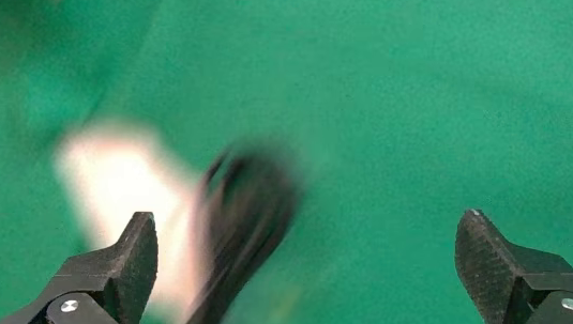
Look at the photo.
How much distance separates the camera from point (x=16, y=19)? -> In this image, the depth of point (x=16, y=19) is roughly 346 mm.
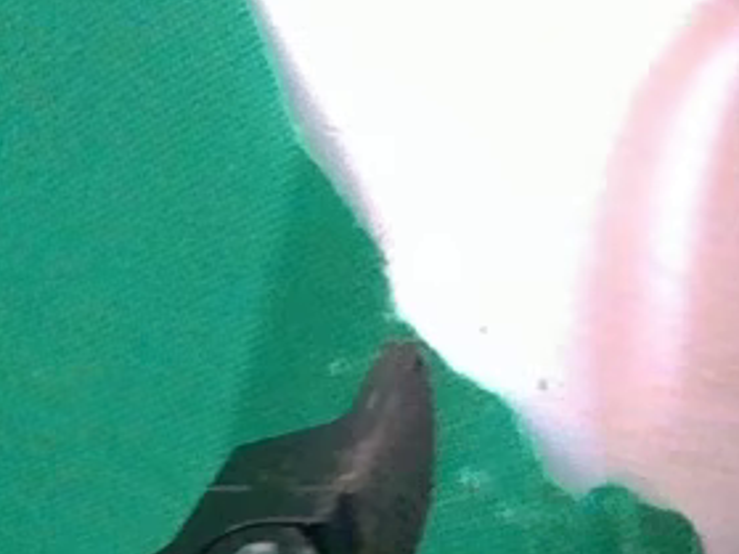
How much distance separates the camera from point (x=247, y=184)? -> In this image, the depth of point (x=247, y=184) is roughly 207 mm.
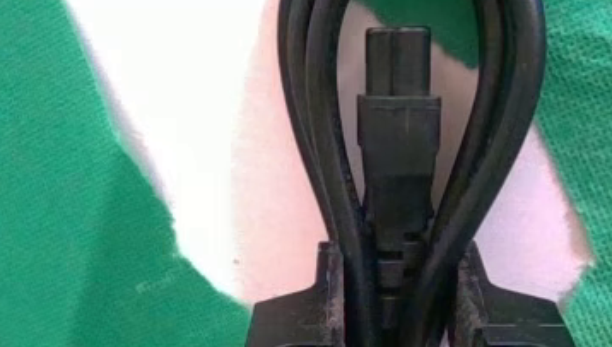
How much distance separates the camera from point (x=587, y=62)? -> In this image, the depth of point (x=587, y=62) is roughly 161 mm.
